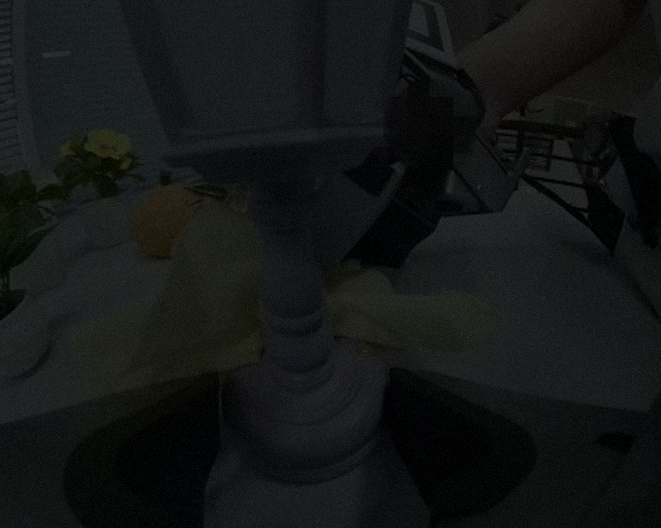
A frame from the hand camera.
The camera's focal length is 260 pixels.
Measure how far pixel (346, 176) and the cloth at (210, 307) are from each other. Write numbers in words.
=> Seven centimetres
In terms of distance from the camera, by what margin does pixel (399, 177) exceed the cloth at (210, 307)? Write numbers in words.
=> Two centimetres
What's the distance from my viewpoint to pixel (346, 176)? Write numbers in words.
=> Ten centimetres
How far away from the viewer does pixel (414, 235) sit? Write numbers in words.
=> Eighteen centimetres
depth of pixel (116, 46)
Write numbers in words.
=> Forty-four centimetres
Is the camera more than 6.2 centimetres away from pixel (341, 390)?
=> Yes
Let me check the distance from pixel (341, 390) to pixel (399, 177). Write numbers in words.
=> Nine centimetres
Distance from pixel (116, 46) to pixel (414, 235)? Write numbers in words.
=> Ninety-three centimetres
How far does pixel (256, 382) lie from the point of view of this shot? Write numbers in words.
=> Nine centimetres
